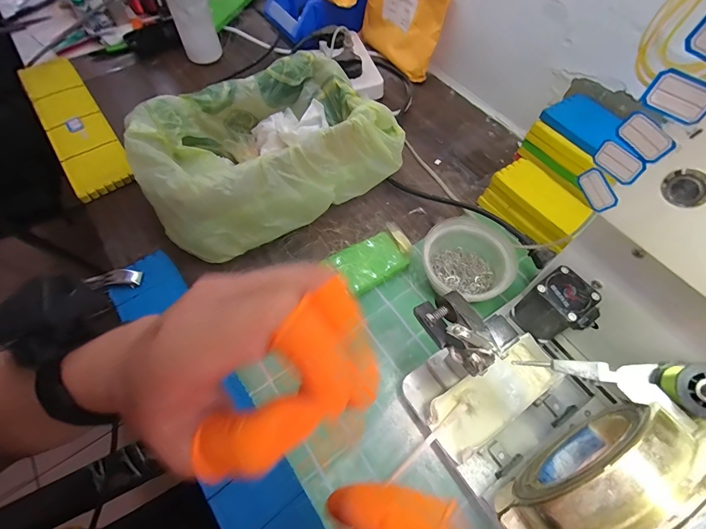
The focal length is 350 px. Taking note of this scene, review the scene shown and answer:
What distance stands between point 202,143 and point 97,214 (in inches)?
25.58

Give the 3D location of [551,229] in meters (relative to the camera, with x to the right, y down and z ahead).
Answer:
(0.237, -0.042, 0.422)

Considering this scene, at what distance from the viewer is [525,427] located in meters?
0.329

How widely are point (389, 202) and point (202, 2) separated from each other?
0.447 metres

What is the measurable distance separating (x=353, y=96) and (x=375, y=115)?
1.52 inches

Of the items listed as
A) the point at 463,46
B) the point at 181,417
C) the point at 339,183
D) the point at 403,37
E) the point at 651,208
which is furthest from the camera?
the point at 403,37

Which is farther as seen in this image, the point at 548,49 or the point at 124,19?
the point at 124,19

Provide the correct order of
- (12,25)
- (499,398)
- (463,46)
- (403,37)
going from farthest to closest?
1. (12,25)
2. (403,37)
3. (463,46)
4. (499,398)

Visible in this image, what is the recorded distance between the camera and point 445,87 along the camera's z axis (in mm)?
620

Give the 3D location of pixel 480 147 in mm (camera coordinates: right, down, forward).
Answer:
(193, -178, 540)

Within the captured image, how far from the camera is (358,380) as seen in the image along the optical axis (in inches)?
5.38

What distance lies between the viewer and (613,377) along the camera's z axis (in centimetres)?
19.9

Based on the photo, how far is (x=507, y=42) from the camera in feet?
1.644

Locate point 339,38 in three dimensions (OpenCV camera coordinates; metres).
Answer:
(-0.023, -0.369, 0.579)

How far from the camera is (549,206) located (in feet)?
1.405

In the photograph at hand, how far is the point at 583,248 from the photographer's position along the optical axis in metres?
0.302

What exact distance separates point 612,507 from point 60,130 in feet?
2.456

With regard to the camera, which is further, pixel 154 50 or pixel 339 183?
pixel 154 50

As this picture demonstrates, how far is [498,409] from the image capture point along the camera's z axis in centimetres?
33.0

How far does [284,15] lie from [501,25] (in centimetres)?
38.3

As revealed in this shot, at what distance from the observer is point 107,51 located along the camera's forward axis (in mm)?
633

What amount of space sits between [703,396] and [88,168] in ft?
2.221

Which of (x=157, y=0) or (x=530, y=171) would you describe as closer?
(x=530, y=171)
